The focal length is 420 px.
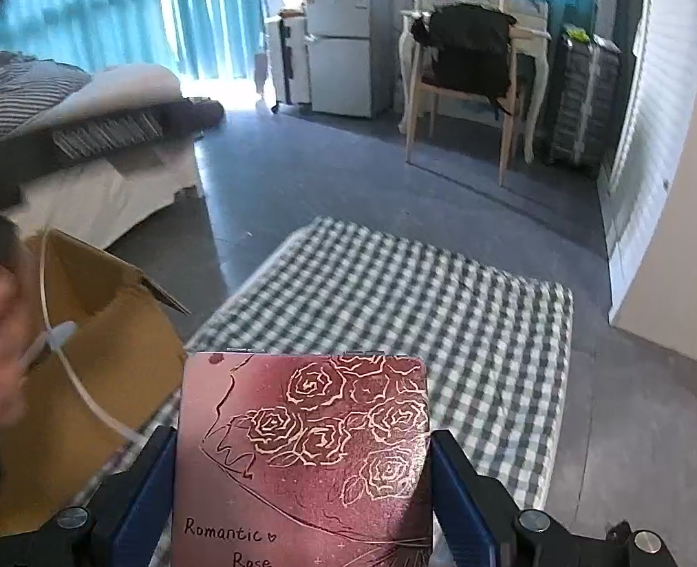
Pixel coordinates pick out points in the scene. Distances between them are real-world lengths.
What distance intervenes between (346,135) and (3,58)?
1.751 m

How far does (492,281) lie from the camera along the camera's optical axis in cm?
48.1

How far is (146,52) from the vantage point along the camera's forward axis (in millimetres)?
2766

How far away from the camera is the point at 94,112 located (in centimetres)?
10.5

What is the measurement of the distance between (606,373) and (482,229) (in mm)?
703

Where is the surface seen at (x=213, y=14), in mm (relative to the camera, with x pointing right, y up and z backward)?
(-982, 2147, -2727)

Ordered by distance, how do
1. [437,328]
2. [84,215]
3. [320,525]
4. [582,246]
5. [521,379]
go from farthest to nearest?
[582,246], [84,215], [437,328], [521,379], [320,525]

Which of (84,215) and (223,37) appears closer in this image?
(84,215)

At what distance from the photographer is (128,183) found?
1295mm

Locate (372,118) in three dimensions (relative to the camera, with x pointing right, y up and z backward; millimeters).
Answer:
(159, 985, -2409)

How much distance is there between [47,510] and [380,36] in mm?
2526

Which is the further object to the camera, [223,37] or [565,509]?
[223,37]

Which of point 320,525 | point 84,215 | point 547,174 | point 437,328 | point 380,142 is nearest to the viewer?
point 320,525

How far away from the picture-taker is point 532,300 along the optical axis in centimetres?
45.7

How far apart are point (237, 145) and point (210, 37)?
1501 millimetres

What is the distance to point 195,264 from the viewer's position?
1363mm

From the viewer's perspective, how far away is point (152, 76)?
1265 mm

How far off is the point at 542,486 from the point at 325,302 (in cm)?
29.1

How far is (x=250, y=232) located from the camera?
1.502 m

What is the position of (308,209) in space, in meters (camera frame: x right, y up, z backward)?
(-0.151, 0.288, -1.619)

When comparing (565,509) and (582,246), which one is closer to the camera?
(565,509)

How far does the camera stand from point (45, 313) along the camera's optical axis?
44.4 cm

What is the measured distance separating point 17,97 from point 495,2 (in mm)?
2237
